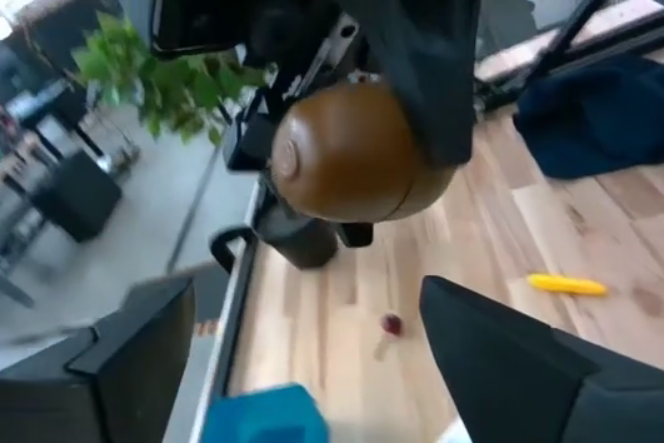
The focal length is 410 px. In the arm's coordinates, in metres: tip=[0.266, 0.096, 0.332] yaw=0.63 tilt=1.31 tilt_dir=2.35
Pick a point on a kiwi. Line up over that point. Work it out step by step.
Kiwi: pixel (359, 147)
Going straight down, the gripper lands: below the image
Offset right in the image ≈ 0.025 m
Offset up in the image ≈ 0.033 m
Image right, in the arm's axes = (cos(yaw), sin(yaw)) = (cos(0.63), sin(0.63)) = (0.808, 0.589)
Image up, in the arm's axes = (-sin(yaw), cos(yaw)) = (-0.589, 0.808)
Move = offset right × image right + offset up × image up = 0.025 × (0.808, 0.589) + 0.033 × (-0.589, 0.808) = (0.001, 0.041) m
Target = tip + move = (0.266, 0.096) + (0.001, 0.041) = (0.267, 0.137) m
Length of the move = √(0.001² + 0.041²) = 0.041 m
Lined up already (within 0.02 m)? 0.041 ≥ 0.02, so no
